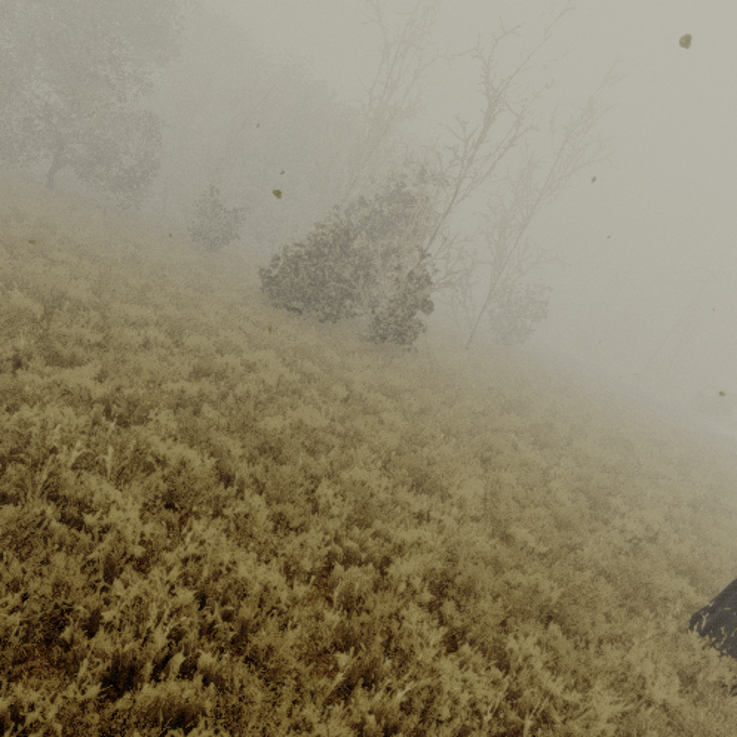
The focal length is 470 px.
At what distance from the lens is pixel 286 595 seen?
12.5 ft

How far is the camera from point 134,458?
4.96 metres

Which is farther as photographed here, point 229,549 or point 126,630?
point 229,549

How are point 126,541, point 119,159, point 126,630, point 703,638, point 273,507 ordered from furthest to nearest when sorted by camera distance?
point 119,159 > point 703,638 > point 273,507 > point 126,541 > point 126,630

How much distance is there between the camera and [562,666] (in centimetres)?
452

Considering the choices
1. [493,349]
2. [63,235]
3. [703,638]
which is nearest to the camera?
[703,638]

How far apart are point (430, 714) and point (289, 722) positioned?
4.00ft

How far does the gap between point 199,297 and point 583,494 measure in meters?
11.6

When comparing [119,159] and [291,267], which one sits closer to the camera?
[291,267]

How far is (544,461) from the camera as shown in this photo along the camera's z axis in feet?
34.3

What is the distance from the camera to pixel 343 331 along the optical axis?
17049mm

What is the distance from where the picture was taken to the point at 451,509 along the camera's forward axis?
22.8 feet

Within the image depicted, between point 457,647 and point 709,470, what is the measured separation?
55.0ft

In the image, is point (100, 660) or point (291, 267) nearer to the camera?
point (100, 660)

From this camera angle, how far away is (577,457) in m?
11.9

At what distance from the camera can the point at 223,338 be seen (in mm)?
10837

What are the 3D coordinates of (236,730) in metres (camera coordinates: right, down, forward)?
(-0.85, 2.33, 2.95)

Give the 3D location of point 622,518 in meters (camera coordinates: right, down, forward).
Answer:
(5.05, 3.01, 9.66)

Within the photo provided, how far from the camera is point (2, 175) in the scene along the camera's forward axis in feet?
79.8

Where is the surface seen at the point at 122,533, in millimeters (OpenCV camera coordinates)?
(-2140, 1432, 3982)

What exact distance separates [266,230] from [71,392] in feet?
108

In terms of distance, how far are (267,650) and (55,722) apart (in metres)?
1.56

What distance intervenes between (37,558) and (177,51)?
30051 millimetres
